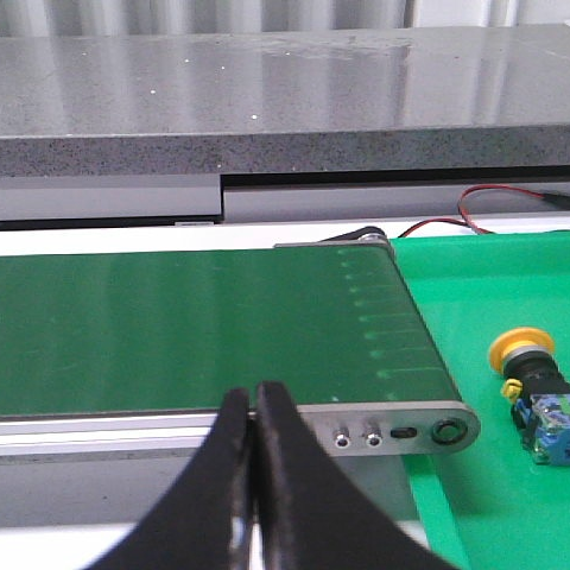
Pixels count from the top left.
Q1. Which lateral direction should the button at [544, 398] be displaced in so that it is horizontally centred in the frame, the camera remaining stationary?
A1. left

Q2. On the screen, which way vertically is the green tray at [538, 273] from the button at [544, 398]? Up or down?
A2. up

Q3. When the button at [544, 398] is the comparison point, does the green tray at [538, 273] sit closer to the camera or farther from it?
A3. farther

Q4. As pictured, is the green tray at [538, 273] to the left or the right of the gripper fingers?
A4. right

